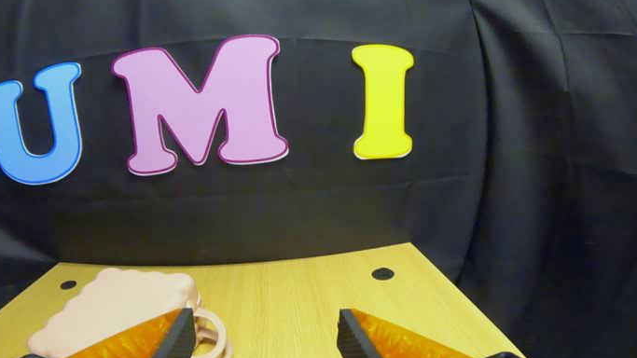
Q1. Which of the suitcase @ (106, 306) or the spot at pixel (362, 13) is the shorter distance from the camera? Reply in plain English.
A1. Of the suitcase @ (106, 306) and the spot at pixel (362, 13), the one in front from the camera's view is the suitcase @ (106, 306).

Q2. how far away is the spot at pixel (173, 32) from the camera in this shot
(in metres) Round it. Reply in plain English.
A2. Relative to the camera, the spot at pixel (173, 32) sits at a depth of 0.50m.

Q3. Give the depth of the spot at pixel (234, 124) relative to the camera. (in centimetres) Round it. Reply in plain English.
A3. The spot at pixel (234, 124) sits 60cm from the camera.

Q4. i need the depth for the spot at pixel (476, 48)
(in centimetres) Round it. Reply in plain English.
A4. The camera sees the spot at pixel (476, 48) at a depth of 74cm.

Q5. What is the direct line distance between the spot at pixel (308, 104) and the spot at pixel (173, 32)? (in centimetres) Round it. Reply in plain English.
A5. The spot at pixel (173, 32) lies at a distance from the spot at pixel (308, 104) of about 35cm.

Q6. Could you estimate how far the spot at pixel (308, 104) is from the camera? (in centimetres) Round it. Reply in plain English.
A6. The camera is separated from the spot at pixel (308, 104) by 64cm.

